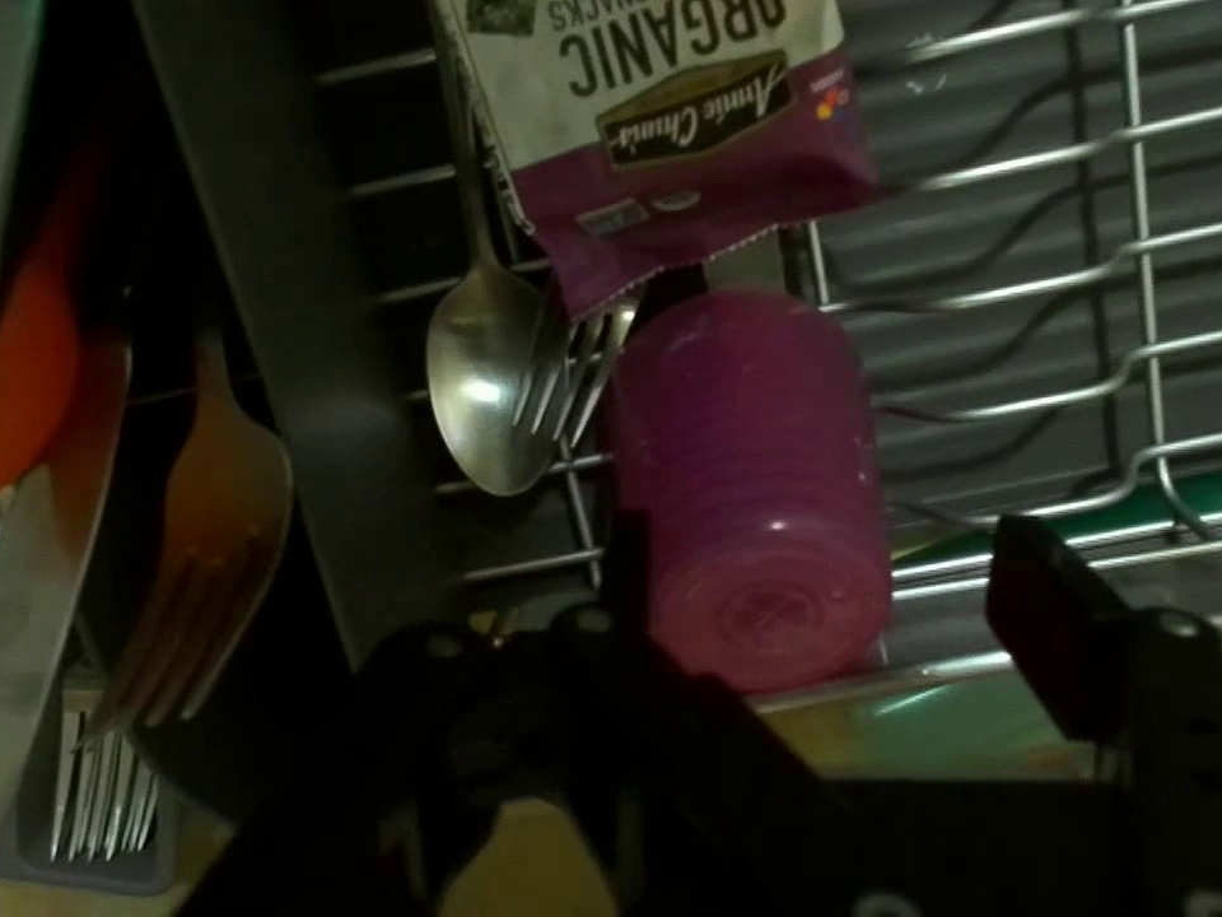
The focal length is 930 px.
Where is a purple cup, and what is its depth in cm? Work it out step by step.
Pixel: (738, 415)
Opposite edges: (717, 290), (783, 690)
Apparent size = √((783 - 717)² + (690 - 290)²) = 405 px
True size ≈ 10.1 cm
Depth = focal length · true size / apparent size = 930 · 10.1 / 405 = 23.2 cm
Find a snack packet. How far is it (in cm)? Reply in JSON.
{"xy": [666, 106], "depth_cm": 21.1}
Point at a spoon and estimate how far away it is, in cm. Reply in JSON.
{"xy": [495, 339], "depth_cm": 26.7}
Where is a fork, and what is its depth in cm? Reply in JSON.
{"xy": [229, 492], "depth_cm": 17.3}
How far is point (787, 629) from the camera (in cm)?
21.0
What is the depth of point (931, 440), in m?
0.30
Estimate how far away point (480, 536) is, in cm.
30.1
